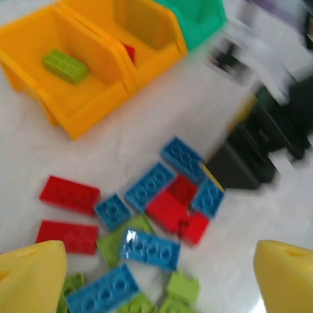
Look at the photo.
Input: Can I get the width of the flat red brick seen at [70, 193]? I need it in centimetres. Number only.
Output: 3.1
Input: What would the flat red brick seen at [70, 193] measure tip to tip? I need it in centimetres. Number only.
Output: 6.5
Input: how far away is the flat red brick seen at [70, 193] from the camera in this shot
I need it in centimetres. Number only.
Output: 30.2
